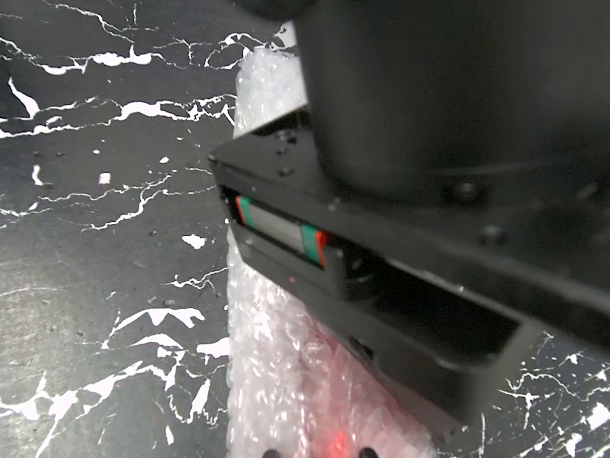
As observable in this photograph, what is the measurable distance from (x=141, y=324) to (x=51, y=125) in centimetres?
9.7

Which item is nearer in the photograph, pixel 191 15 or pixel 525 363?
pixel 525 363

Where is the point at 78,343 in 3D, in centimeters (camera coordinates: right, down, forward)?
(-8.7, 4.2, 13.7)

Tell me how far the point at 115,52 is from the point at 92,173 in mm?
70

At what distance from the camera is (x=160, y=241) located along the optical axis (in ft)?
0.53

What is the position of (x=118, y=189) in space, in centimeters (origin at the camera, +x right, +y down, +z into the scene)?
(-8.5, -1.6, 16.7)

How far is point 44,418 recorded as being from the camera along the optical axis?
124mm

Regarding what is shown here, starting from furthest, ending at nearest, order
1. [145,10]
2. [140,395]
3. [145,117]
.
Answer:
1. [145,10]
2. [145,117]
3. [140,395]

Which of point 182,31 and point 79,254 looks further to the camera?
point 182,31

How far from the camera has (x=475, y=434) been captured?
16.2 cm

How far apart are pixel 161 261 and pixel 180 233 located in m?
0.01

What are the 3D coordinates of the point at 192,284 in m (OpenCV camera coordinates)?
(-0.050, 0.024, 0.157)

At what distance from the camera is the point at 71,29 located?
0.20 m

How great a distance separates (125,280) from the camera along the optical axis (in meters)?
0.15

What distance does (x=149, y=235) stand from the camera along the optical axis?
0.16m

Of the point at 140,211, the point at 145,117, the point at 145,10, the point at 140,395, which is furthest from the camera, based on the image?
the point at 145,10

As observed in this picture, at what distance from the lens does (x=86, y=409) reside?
128 millimetres

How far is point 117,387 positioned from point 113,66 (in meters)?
0.15

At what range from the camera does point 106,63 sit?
0.20m

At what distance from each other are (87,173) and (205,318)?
82 mm

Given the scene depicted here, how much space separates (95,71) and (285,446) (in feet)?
0.62

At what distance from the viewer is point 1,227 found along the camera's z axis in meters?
0.15

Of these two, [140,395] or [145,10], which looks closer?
[140,395]
